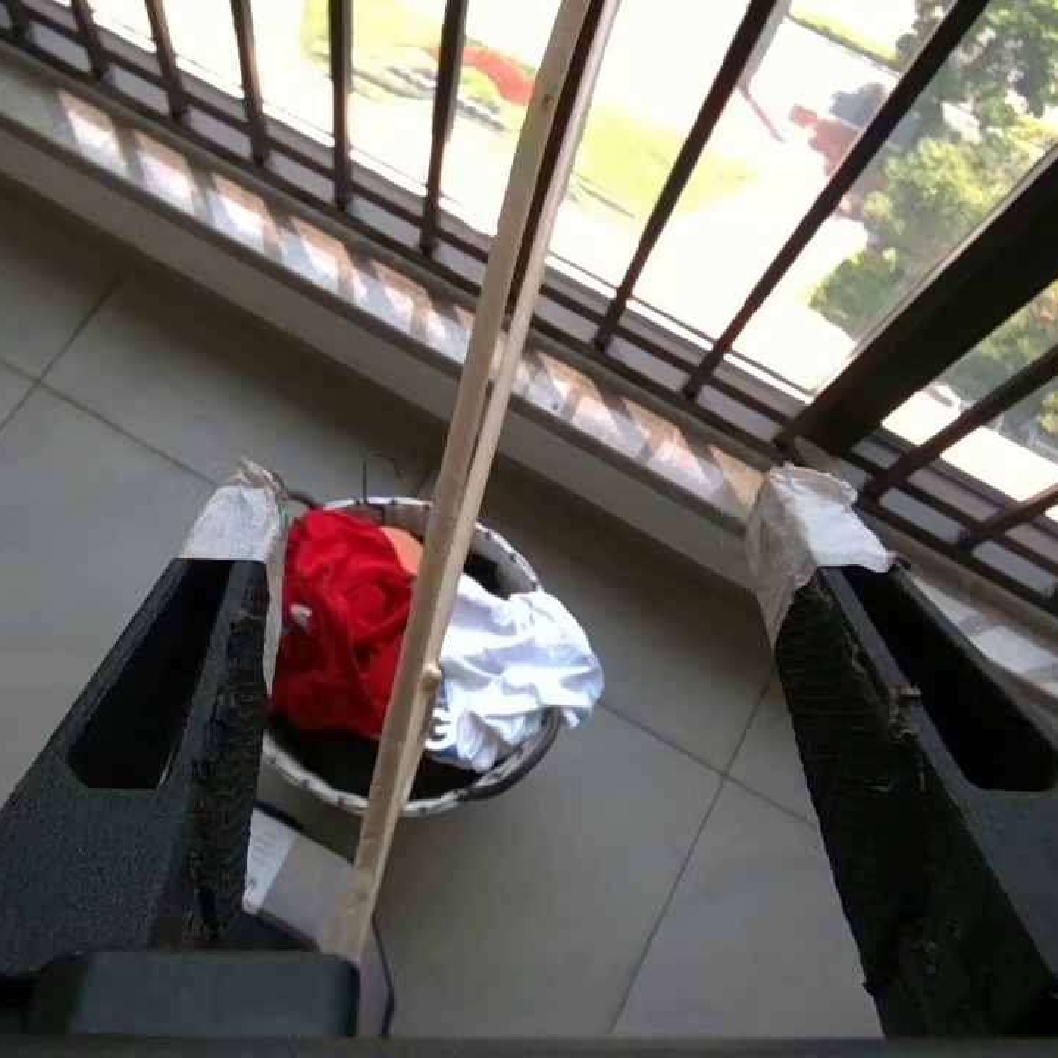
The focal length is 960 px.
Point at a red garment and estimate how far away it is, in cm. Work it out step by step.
Location: (346, 578)
Edges: (334, 729), (353, 515)
Size in the image = √((353 - 334)² + (729 - 515)²) = 215 px
True size ≈ 23.3 cm
Depth = focal length × true size / size in the image = 960 × 23.3 / 215 = 104.0 cm
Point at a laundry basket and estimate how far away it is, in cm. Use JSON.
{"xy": [398, 512], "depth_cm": 111.7}
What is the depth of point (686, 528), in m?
1.315
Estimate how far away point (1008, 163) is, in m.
0.770
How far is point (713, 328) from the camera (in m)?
1.142
